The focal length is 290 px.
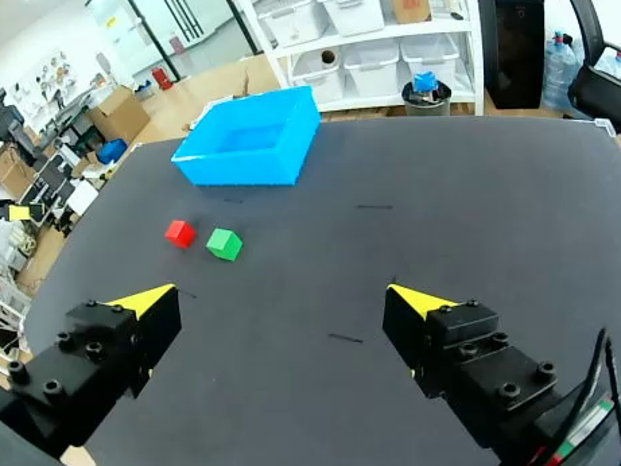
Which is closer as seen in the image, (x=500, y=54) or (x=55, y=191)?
(x=500, y=54)

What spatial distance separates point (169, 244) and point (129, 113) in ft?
11.177

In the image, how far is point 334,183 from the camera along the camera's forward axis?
387mm

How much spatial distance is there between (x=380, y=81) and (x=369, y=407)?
1.514 metres

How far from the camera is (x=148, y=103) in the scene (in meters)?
3.597

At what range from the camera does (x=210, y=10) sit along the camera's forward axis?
8.737 feet

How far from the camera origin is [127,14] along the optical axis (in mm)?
2654

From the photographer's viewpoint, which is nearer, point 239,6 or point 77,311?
point 77,311

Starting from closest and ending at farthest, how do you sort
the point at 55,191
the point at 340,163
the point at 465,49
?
1. the point at 340,163
2. the point at 465,49
3. the point at 55,191

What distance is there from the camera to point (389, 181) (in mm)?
357

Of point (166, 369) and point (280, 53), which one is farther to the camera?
point (280, 53)

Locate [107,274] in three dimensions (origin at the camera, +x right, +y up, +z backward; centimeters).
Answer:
(-38.2, -9.4, -44.0)

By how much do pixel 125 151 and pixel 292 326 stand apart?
3.488m

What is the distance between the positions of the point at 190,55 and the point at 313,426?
14.759 ft

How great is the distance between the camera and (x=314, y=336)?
279mm

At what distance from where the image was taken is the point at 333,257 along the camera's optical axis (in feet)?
1.063

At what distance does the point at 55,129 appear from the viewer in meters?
2.607

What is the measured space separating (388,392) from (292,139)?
1.116ft

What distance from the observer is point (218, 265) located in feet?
1.221

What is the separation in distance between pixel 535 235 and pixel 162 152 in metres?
0.778

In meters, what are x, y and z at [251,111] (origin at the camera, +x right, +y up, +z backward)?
(-0.113, 0.231, -0.500)

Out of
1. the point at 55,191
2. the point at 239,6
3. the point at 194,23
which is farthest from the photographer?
the point at 194,23

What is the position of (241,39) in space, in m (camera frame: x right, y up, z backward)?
(-0.880, 2.492, -3.006)
